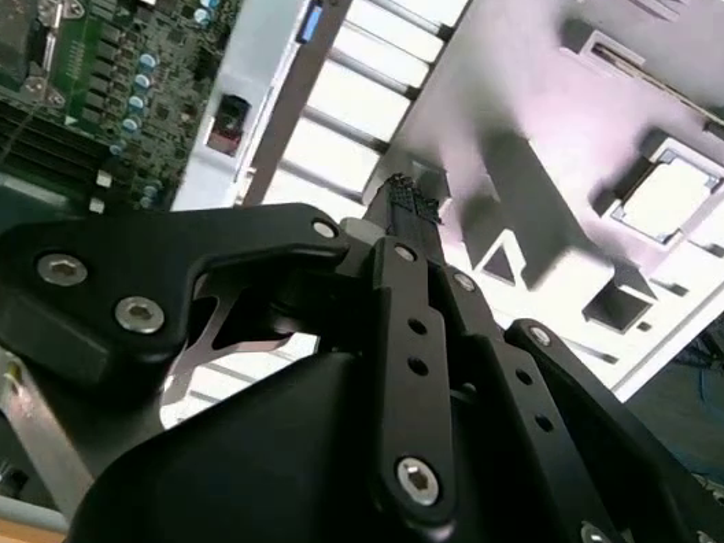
camera to the cpu @ (x=664, y=198) distance pls
Tell me briefly.

The camera is 346mm from the cpu @ (x=664, y=198).

Say the depth of the point at (x=650, y=55). Tell me briefly.

About 311mm.

depth of the point at (x=562, y=531)
Tell me briefly.

Close to 66mm.

Which is at a greater distance from the camera, the point at (x=390, y=226) or the point at (x=556, y=523)? Tell me briefly.

The point at (x=390, y=226) is deeper.

